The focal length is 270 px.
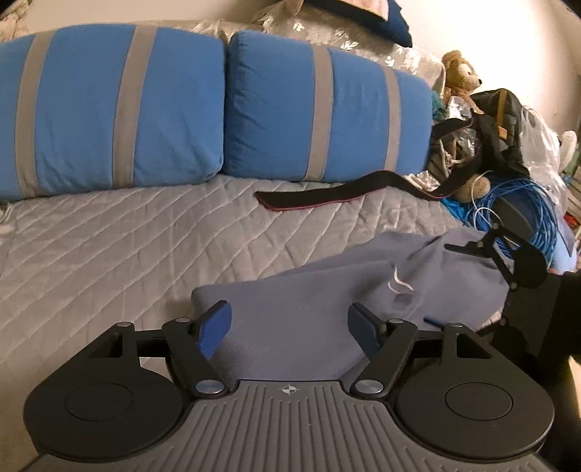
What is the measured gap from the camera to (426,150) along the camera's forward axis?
2.236 ft

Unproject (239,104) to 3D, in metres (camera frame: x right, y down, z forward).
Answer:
(-0.093, -0.264, 0.457)

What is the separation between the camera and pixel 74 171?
0.346 m

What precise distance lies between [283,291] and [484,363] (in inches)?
10.24

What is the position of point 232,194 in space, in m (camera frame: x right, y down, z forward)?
(-0.101, -0.091, 0.478)

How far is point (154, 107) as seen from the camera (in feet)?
1.234

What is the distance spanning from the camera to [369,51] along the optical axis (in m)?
0.595

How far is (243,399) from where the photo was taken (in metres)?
0.054

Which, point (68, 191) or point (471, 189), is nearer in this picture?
point (68, 191)

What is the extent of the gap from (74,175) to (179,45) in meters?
0.296

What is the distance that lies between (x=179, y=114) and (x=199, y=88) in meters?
0.062

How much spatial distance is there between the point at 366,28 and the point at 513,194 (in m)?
0.637

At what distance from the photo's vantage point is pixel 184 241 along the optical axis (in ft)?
1.191

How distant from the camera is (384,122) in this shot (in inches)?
23.00

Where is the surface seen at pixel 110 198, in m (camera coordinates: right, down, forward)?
(-0.312, -0.081, 0.399)

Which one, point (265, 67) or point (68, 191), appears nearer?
point (68, 191)

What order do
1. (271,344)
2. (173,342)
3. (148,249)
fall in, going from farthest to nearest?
(148,249)
(271,344)
(173,342)

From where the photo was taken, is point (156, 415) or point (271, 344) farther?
point (271, 344)

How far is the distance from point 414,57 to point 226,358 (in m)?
0.933

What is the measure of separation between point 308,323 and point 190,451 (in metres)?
0.255

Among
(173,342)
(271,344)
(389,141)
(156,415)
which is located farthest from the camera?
(389,141)

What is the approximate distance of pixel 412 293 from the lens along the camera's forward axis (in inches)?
13.80

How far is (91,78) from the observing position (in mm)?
293
